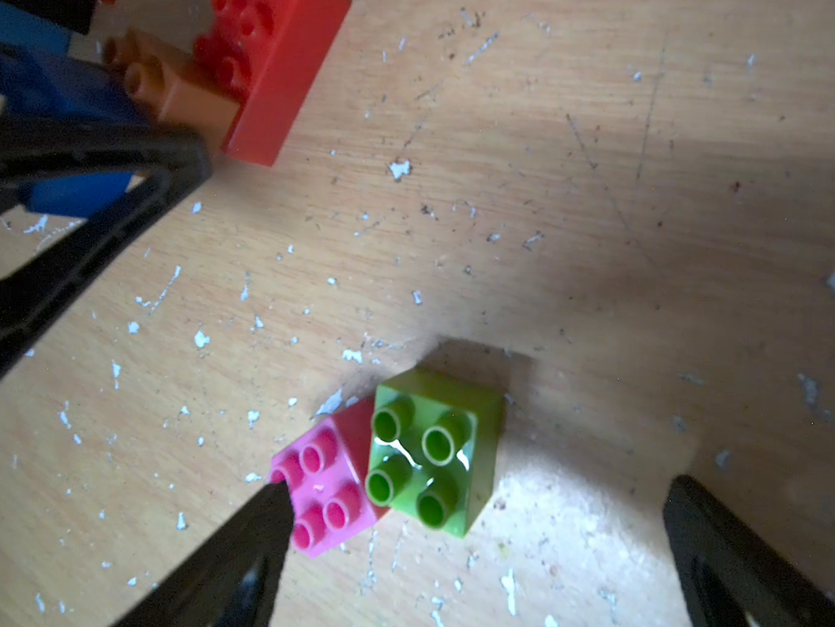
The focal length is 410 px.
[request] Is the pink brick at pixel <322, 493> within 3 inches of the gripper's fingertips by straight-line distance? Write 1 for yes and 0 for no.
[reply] 1
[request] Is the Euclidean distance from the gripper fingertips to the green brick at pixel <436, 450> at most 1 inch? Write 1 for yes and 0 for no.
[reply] 1
